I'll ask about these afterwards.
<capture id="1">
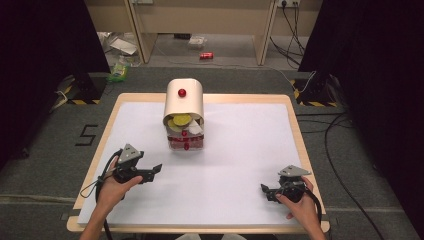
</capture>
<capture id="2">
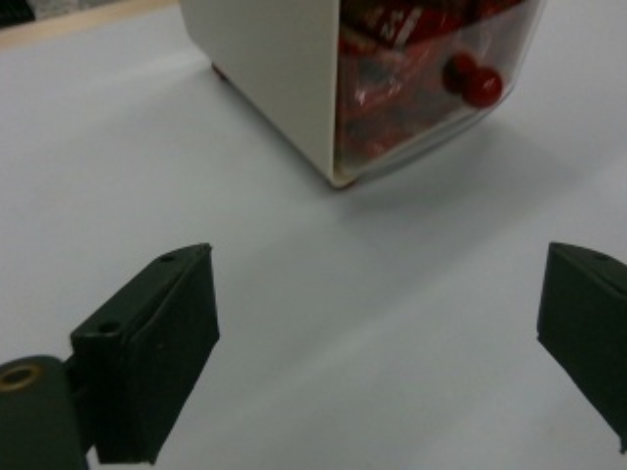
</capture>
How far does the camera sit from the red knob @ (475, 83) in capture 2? 172 mm
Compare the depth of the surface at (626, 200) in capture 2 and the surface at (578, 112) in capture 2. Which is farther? The surface at (578, 112) in capture 2
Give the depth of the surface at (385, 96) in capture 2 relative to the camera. 171 mm
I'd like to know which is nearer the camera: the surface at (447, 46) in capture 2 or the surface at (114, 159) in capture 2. The surface at (447, 46) in capture 2
